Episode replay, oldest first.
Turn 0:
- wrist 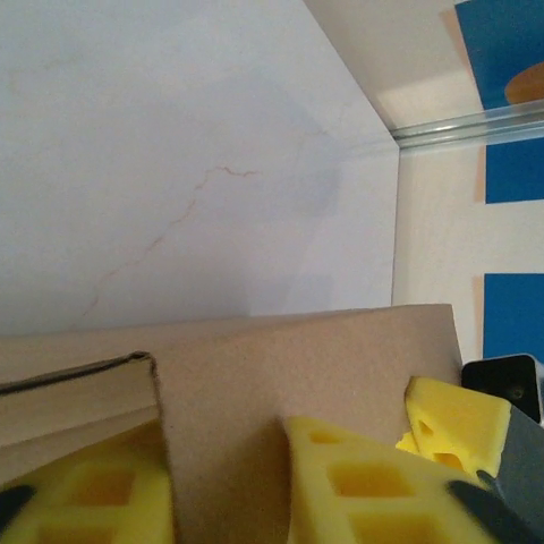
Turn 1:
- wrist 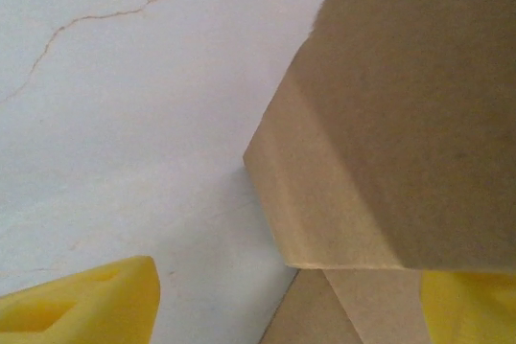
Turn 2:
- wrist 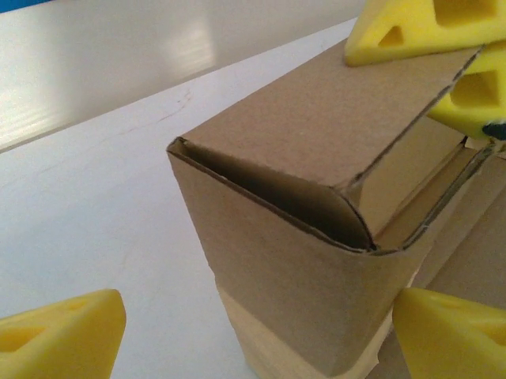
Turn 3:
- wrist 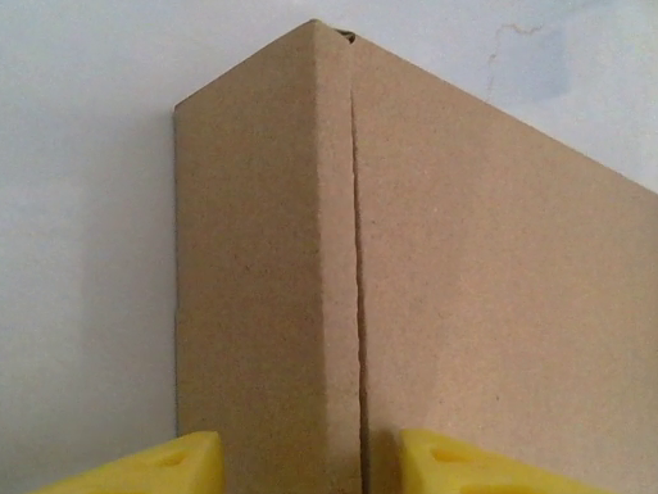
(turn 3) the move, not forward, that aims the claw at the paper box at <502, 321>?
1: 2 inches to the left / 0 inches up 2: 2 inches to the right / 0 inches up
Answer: 2
